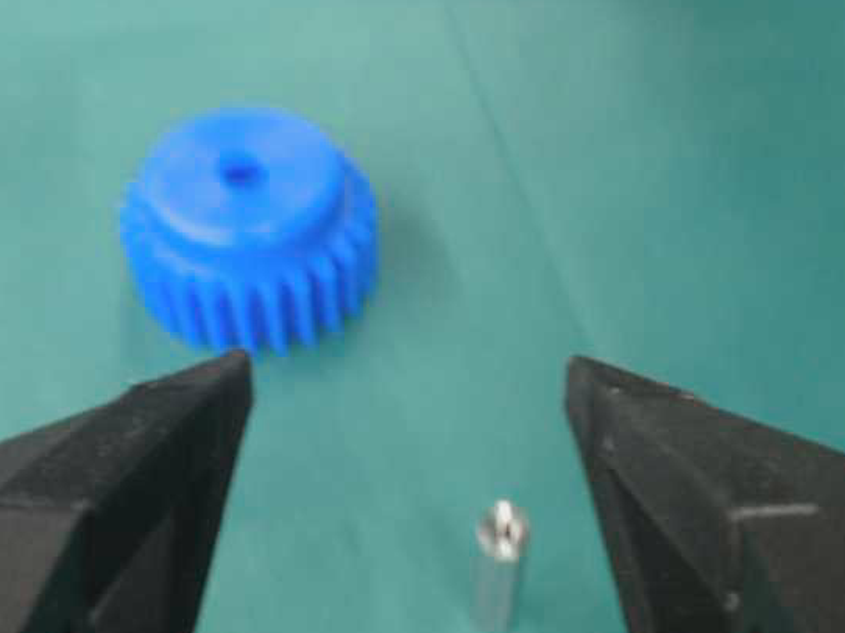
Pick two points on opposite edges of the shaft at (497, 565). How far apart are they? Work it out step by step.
Physical size ≈ 1.0 cm
Endpoints: (477, 561), (519, 570)
Apparent size = √((519 − 477)² + (570 − 561)²) = 43 px
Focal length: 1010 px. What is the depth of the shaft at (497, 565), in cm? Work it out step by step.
Depth = focal length × physical size / apparent size = 1010 × 1.0 / 43 = 23.5 cm
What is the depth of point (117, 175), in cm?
37.5
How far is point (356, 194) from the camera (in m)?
0.32
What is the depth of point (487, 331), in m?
0.33
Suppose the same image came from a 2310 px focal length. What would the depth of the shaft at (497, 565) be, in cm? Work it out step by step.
Depth = focal length × physical size / apparent size = 2310 × 1.0 / 43 = 53.7 cm
